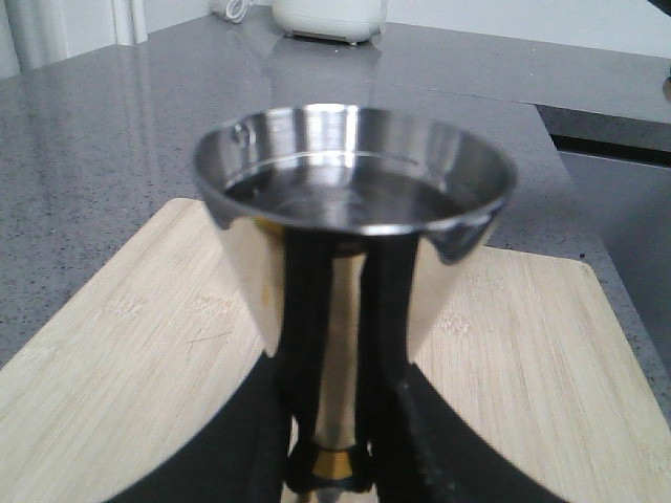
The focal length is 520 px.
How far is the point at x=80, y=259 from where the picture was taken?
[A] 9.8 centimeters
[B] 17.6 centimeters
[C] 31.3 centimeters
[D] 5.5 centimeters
C
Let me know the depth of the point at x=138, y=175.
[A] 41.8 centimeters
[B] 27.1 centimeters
A
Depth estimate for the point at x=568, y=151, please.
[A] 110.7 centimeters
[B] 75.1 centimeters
B
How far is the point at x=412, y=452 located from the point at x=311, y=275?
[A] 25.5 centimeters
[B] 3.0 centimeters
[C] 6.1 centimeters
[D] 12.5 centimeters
B
